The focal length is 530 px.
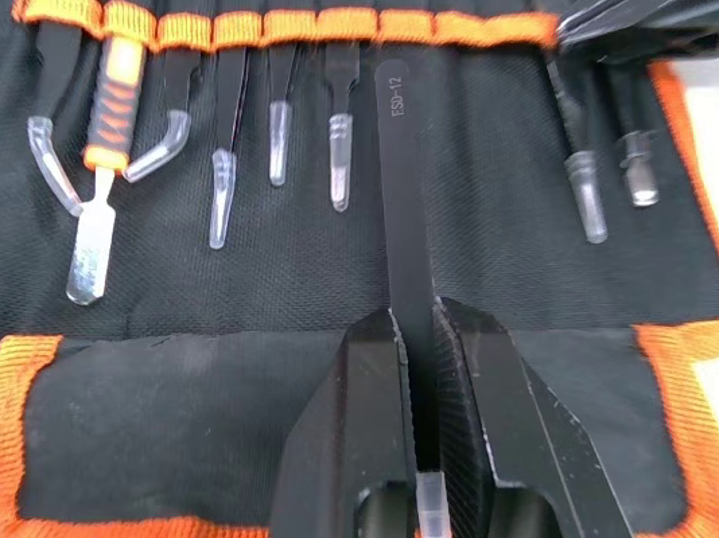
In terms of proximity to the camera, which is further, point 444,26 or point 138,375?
point 444,26

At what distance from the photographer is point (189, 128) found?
13.7 cm

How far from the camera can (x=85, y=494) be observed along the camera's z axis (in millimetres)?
103

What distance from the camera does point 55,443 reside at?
10.7cm

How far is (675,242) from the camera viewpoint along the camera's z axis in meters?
0.13

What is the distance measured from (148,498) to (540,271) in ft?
0.32

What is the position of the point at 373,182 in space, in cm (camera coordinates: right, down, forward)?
(0.3, -2.1, 13.0)

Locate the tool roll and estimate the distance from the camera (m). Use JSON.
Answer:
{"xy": [342, 283], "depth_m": 0.120}

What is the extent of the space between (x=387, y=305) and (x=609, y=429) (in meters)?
0.06

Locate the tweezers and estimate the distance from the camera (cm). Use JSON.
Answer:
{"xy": [405, 214], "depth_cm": 11.8}

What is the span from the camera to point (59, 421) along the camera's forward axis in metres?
0.11

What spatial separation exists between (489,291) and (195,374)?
0.07 meters

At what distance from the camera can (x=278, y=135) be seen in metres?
0.14

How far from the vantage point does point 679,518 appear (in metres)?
0.11

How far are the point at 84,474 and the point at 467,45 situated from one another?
0.14 meters

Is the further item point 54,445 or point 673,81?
point 673,81

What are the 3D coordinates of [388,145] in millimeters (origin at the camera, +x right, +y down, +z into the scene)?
(7, -30, 129)

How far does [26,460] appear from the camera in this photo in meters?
0.10
